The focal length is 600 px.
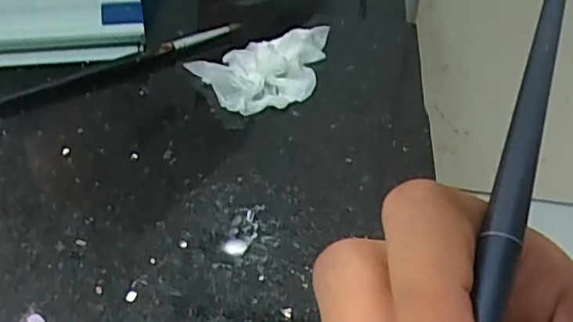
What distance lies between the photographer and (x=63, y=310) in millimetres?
202

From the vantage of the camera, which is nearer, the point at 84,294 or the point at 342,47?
the point at 84,294

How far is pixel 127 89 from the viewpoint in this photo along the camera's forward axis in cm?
30.5

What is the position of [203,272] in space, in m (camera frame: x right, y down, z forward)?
(-0.030, 0.041, 0.218)

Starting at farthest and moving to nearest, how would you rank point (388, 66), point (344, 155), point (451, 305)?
point (388, 66), point (344, 155), point (451, 305)

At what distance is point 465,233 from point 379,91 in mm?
210

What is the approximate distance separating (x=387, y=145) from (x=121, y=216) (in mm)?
125

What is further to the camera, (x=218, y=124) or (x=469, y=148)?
(x=469, y=148)

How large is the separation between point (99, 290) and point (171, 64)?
0.15 metres

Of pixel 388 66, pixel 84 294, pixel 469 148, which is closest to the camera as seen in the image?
pixel 84 294

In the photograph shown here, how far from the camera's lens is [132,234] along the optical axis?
0.23 m

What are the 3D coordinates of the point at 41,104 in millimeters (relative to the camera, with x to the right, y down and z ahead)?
(-119, -28, 289)

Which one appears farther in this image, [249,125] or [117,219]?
[249,125]

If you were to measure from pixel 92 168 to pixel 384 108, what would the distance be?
0.478 ft

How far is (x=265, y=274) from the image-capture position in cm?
22.0

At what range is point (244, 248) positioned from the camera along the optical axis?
22.8 centimetres

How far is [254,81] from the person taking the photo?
31.0 cm

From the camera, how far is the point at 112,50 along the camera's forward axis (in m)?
0.33

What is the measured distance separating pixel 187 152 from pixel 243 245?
0.203 feet

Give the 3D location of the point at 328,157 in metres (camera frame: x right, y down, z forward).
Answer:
(0.019, -0.002, 0.273)

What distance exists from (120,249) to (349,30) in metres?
0.23

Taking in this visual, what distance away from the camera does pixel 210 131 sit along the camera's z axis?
287 mm

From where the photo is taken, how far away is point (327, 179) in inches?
10.31
